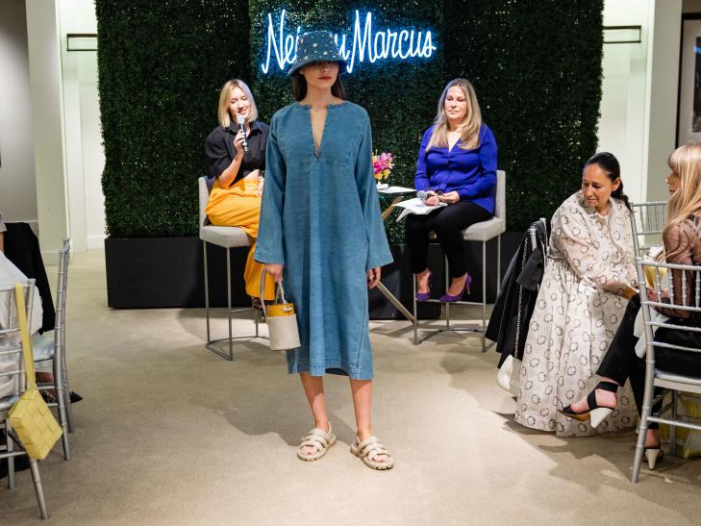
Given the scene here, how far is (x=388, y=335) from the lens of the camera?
5895 millimetres

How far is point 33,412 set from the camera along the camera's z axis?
296 centimetres

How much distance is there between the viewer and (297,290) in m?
3.63

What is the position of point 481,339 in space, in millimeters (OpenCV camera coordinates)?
(839, 495, 5716)

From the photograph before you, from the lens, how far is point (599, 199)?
3.88 metres

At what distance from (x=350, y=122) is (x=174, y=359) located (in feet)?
7.77

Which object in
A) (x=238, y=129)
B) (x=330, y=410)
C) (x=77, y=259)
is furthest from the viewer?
(x=77, y=259)

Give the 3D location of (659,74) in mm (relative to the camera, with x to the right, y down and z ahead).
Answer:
(2828, -1729, 8255)

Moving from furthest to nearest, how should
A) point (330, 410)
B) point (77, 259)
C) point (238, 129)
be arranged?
point (77, 259) → point (238, 129) → point (330, 410)

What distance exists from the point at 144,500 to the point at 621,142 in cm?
722

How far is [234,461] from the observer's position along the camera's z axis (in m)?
3.69

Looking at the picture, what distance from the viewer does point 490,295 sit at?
22.3 feet

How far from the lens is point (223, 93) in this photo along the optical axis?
5920 mm

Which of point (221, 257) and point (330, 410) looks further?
point (221, 257)

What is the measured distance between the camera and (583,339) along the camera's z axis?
389 centimetres

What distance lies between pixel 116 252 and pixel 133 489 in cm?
348

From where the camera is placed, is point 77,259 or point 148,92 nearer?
point 148,92

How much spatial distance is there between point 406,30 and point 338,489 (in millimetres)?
3834

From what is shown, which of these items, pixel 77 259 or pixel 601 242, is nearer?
pixel 601 242

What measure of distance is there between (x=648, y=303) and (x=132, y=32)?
4.51 metres

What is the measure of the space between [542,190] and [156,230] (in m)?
2.94

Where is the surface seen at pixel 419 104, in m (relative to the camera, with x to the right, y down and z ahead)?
(0.49, -1.13, 6.34)

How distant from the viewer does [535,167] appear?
22.0 feet
